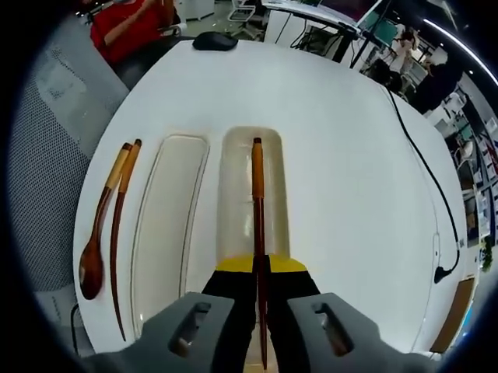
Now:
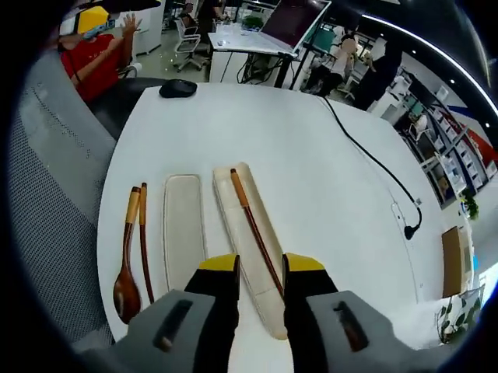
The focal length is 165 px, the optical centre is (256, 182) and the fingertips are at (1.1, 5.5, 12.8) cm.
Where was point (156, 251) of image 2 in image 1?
[128, 228]
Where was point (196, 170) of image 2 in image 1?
[209, 133]
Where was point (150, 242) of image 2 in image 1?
[124, 216]
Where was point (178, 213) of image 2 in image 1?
[166, 183]
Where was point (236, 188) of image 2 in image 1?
[254, 167]
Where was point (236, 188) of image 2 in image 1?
[253, 166]
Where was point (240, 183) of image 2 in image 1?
[262, 161]
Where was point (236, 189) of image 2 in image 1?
[254, 169]
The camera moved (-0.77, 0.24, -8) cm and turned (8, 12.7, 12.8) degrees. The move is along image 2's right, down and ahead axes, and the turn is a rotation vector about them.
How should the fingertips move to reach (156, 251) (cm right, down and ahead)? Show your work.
Match in image 1: (128, 228)
Lens distortion: too large to triangulate
Estimated depth ≈ 16.0 cm
Right of the camera ≈ -12.2 cm
Down from the camera ≈ 8.4 cm
From the fingertips = (right, down, depth) − fingertips = (-12.2, 8.4, 16.0) − (1.1, 5.5, 12.8) = (-13.3, 2.9, 3.2) cm
If I closed now, would that point be between the fingertips? no
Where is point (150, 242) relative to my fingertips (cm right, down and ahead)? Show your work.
Match in image 1: (124, 216)
Lens distortion: too large to triangulate
Estimated depth ≈ 16.3 cm
Right of the camera ≈ -13.2 cm
Down from the camera ≈ 7.6 cm
From the fingertips = (right, down, depth) − fingertips = (-13.2, 7.6, 16.3) − (1.1, 5.5, 12.8) = (-14.3, 2.1, 3.5) cm
If I closed now, would that point be between the fingertips? no
